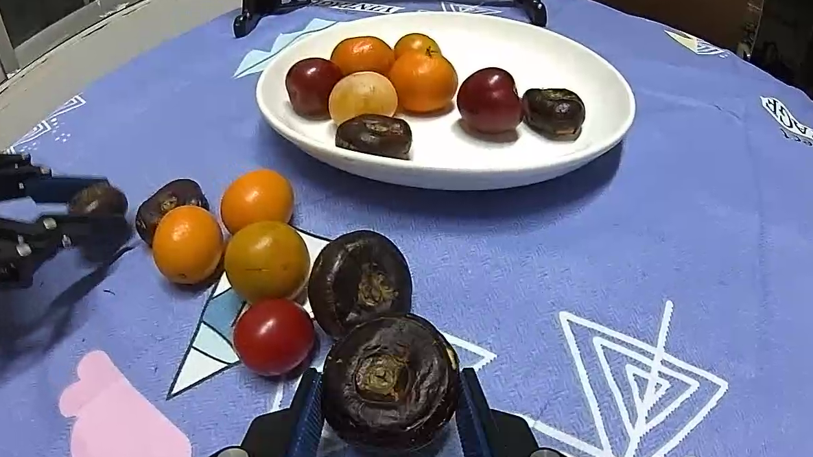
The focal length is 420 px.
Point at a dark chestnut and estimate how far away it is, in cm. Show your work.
Position in the image: (359, 278)
Edge pixels: (308, 298), (406, 261)
Apparent size = sqrt((406 - 308)**2 + (298 - 261)**2) = 105 px
Physical size ~ 4.0 cm
Depth = focal length * physical size / apparent size = 420 * 4.0 / 105 = 16.0 cm
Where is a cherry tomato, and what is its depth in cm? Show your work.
Position in the image: (276, 333)
Edge pixels: (274, 298), (274, 375)
Apparent size = 375 - 298 = 77 px
Physical size ~ 2.8 cm
Depth = focal length * physical size / apparent size = 420 * 2.8 / 77 = 15.3 cm
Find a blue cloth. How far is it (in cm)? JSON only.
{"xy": [725, 253], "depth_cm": 18.0}
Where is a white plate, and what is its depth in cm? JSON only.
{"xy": [466, 33], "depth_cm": 33.4}
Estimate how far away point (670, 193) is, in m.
0.214
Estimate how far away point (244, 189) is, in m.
0.191
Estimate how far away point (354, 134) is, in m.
0.210
